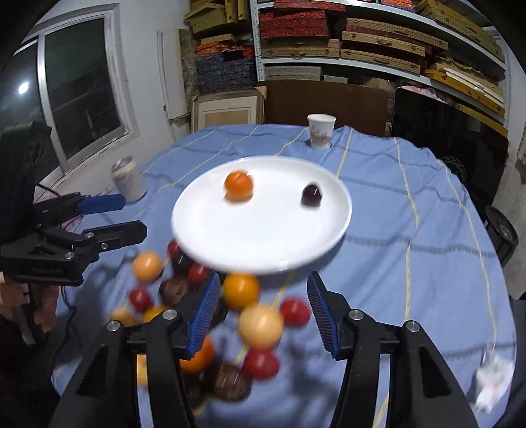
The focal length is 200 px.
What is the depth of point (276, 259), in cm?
23.4
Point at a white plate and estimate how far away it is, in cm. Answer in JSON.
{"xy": [263, 237], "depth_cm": 26.4}
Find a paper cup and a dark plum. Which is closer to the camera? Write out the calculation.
Paper cup: at (321, 131), depth ≈ 45.0 cm
Dark plum: at (312, 195), depth ≈ 28.8 cm
Comparison: 28.8 < 45.0
Closer: dark plum
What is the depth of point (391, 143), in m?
0.500
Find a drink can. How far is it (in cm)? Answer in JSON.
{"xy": [128, 179], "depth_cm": 34.0}
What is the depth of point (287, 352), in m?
0.160
